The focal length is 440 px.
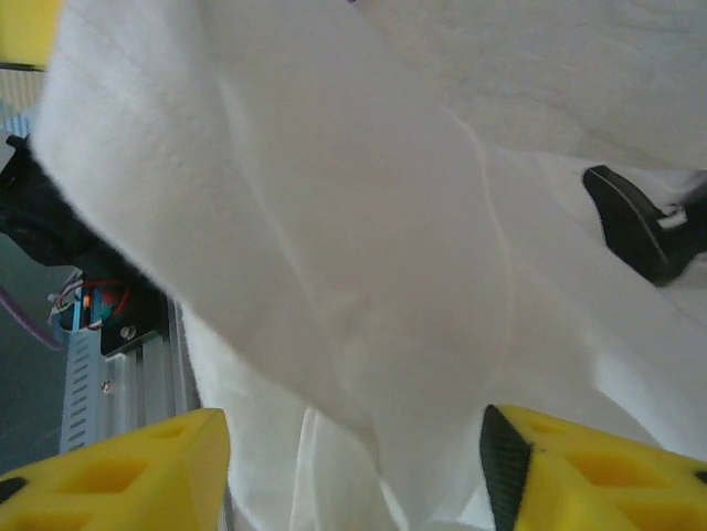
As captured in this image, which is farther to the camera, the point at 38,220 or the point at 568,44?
the point at 568,44

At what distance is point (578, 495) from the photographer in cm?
5.8

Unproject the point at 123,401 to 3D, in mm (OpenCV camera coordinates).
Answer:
(-195, 116, 372)

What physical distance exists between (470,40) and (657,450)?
465mm

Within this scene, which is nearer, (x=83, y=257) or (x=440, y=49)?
(x=83, y=257)

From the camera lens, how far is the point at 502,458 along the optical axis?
0.269ft

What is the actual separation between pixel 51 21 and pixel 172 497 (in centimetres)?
8.0

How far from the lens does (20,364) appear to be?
1.484 ft

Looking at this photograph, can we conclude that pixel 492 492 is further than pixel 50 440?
No

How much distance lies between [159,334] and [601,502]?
0.40 m

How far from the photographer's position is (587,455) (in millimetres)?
70

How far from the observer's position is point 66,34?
70 millimetres

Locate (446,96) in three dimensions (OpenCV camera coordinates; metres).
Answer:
(0.095, -0.164, 0.416)

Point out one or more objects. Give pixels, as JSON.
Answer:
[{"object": "shirt", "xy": [387, 221]}]

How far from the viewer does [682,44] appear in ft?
1.14

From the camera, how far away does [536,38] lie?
0.41 metres

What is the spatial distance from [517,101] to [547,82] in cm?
3.0

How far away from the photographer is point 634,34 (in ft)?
1.21
